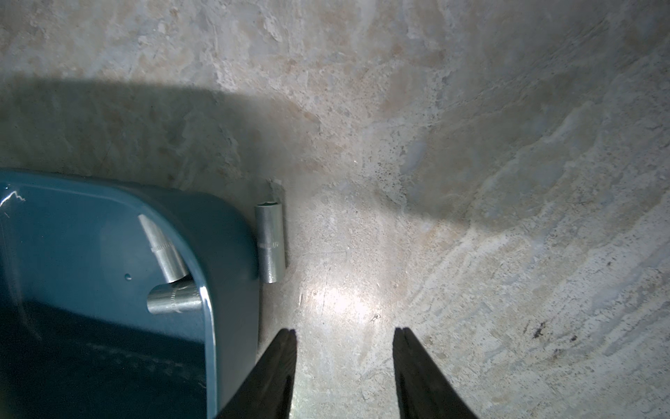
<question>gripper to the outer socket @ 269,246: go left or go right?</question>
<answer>Left.</answer>
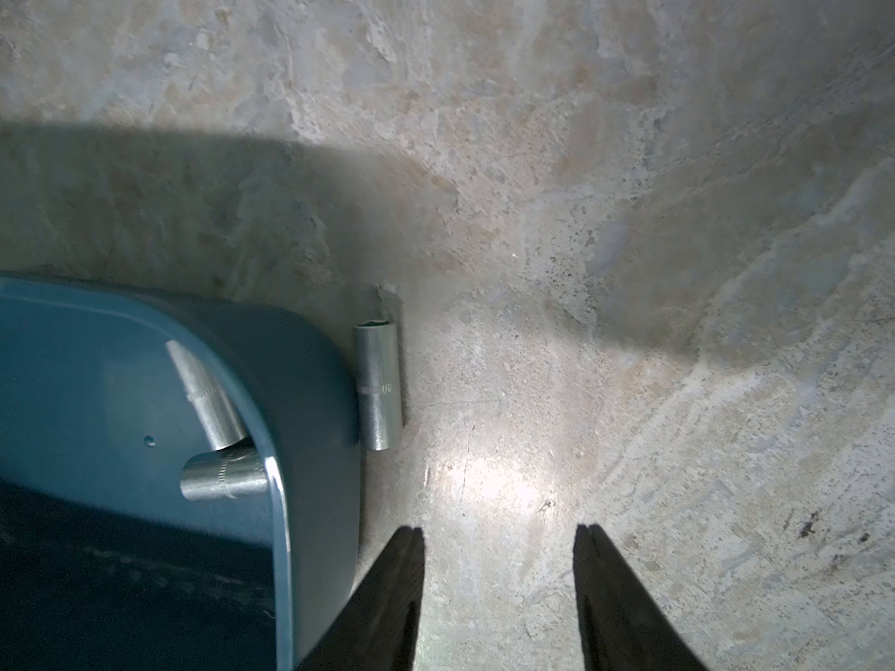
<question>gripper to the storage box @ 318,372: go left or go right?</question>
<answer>Left.</answer>
